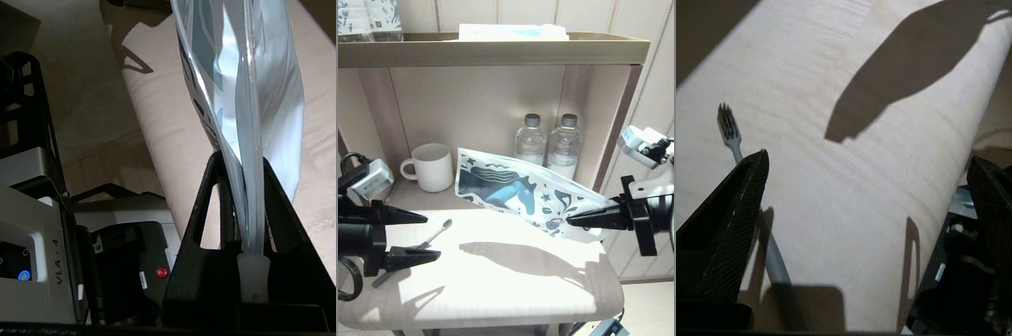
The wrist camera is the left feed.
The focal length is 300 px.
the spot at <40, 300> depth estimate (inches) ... 13.9
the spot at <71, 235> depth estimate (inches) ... 18.8
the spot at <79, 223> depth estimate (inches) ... 34.0
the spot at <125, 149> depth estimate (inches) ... 48.9
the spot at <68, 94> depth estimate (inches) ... 57.2
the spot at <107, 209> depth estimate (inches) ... 34.1
